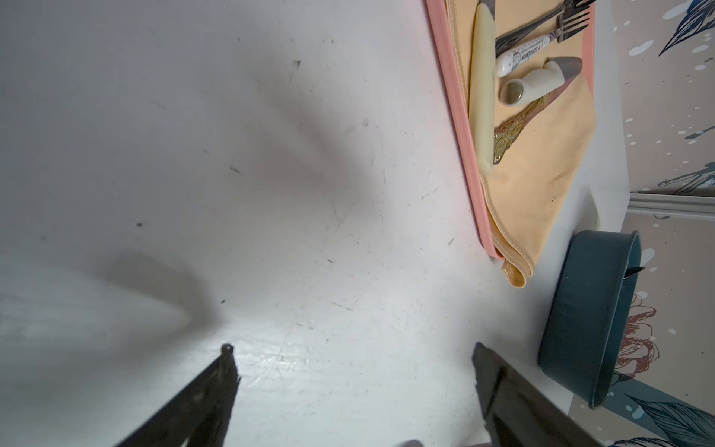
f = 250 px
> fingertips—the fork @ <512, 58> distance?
8.6 in
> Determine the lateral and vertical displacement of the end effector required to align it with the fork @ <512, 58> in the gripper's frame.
right: 4.6 in, then up: 4.1 in
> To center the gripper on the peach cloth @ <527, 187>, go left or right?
right
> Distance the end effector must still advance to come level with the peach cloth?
6.8 in
